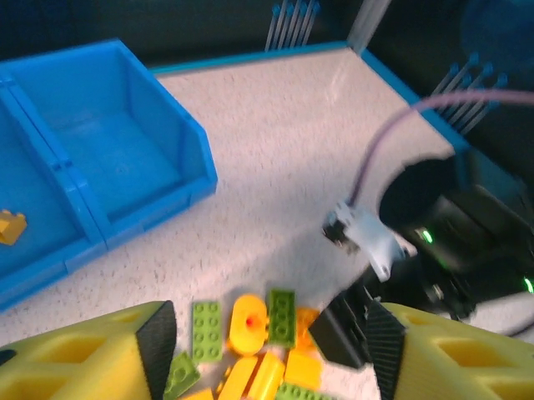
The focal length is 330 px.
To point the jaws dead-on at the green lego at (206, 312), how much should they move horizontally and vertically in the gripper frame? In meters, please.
Move 0.074 m to the left and 0.211 m down.
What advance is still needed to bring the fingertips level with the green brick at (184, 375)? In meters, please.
Approximately 0.136 m.
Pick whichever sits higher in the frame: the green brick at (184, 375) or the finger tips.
In the frame, the finger tips appear higher than the green brick at (184, 375).
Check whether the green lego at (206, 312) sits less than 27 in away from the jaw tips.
yes
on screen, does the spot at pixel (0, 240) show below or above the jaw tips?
The spot at pixel (0, 240) appears above the jaw tips in the camera image.
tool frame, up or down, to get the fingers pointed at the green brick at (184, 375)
Go down.
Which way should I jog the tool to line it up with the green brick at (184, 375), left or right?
Confirmed: left.
